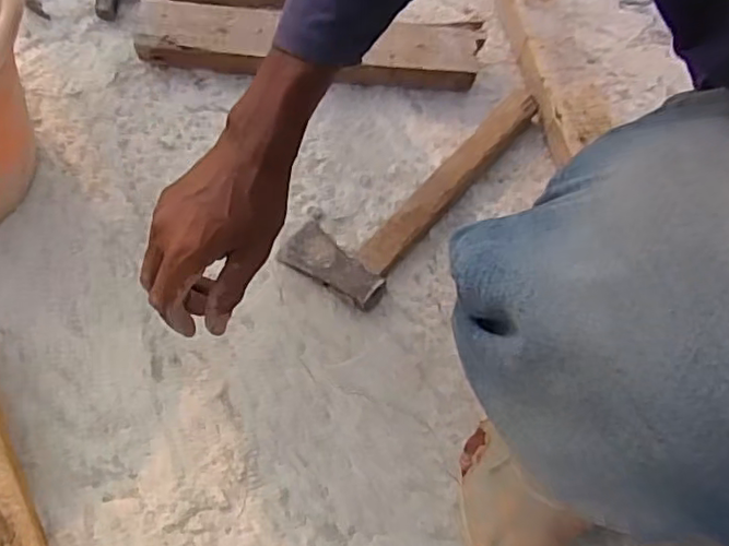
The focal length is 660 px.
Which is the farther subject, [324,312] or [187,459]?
[324,312]

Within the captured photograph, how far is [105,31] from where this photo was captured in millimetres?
739

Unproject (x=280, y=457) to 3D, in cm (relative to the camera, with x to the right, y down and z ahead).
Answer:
(-7.2, 15.8, 56.4)

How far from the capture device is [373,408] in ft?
1.924

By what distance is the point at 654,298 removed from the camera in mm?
171

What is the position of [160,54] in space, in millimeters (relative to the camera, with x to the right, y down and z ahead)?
(-220, -236, 702)

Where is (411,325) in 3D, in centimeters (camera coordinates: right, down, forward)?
(4.4, 5.0, 62.6)

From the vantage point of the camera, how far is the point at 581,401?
182 mm

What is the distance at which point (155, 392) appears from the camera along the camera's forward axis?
0.582 meters

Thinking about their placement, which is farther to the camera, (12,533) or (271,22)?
(271,22)

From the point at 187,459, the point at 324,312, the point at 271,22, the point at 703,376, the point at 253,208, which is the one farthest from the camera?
the point at 271,22

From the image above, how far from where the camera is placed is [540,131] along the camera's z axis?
0.732 metres

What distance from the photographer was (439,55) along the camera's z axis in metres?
0.719

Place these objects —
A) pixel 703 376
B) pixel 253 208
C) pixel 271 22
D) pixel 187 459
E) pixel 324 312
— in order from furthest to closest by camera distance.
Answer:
1. pixel 271 22
2. pixel 324 312
3. pixel 187 459
4. pixel 253 208
5. pixel 703 376

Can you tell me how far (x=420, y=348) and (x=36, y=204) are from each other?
40.3 centimetres

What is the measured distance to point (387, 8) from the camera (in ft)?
1.430

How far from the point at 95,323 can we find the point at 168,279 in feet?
0.671

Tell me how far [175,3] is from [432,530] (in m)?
0.594

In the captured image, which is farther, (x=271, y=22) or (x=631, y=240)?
(x=271, y=22)

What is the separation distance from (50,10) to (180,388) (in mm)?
480

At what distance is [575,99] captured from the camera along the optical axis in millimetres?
708

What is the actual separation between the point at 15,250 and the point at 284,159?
0.335 metres

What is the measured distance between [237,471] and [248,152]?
0.275 metres
